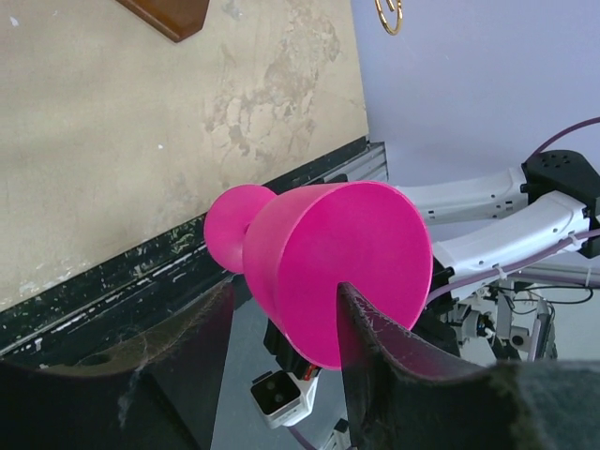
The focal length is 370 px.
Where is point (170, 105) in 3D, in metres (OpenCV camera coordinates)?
(-0.163, -0.148, 0.438)

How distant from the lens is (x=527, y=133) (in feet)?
2.295

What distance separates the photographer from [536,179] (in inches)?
18.48

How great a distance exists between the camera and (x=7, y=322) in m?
0.324

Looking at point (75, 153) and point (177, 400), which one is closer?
point (177, 400)

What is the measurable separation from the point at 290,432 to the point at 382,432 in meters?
0.683

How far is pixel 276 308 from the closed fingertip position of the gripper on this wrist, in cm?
0.9

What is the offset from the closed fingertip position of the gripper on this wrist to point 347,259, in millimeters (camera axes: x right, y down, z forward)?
(32, -8, 56)

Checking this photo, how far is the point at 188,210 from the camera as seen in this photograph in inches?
18.47

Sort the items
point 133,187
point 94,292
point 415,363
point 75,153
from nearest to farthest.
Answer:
point 415,363 → point 75,153 → point 94,292 → point 133,187

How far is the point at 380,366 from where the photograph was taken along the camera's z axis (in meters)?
0.070

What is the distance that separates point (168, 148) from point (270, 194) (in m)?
0.201

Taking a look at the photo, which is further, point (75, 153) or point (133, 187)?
point (133, 187)

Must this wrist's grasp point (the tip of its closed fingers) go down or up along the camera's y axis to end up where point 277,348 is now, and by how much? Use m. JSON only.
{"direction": "down", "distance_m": 0.092}

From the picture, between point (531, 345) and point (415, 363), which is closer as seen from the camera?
point (415, 363)

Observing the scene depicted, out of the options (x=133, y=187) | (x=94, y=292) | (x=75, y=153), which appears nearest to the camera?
(x=75, y=153)

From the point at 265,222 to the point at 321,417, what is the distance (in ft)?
2.242

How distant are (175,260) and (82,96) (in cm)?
20.6

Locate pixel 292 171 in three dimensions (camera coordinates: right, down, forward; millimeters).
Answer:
(-20, -99, 632)

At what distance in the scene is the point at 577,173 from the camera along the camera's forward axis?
0.442m

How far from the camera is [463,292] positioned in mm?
424

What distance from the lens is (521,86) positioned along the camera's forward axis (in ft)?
2.209

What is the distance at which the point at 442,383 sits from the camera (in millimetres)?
42

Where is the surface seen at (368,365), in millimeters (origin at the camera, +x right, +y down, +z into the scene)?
(14, 30, 80)

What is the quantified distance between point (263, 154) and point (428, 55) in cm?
43.3

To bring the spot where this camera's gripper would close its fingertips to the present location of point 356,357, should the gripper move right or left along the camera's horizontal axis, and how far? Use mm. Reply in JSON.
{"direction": "right", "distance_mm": 22}

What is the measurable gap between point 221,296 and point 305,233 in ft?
0.298
